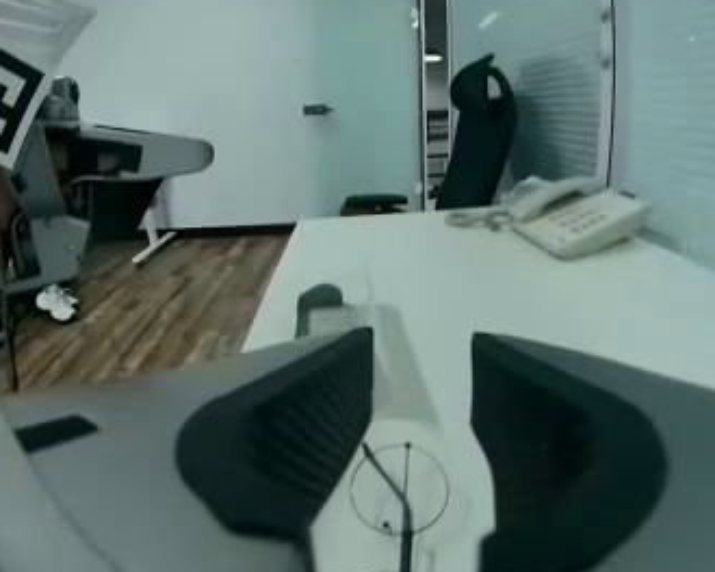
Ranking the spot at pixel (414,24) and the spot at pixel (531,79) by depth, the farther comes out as the spot at pixel (414,24).
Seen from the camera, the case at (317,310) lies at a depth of 0.40m.
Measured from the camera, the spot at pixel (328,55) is 2.08m away.
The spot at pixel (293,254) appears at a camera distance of 0.55m.
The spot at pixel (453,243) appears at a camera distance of 0.53m.
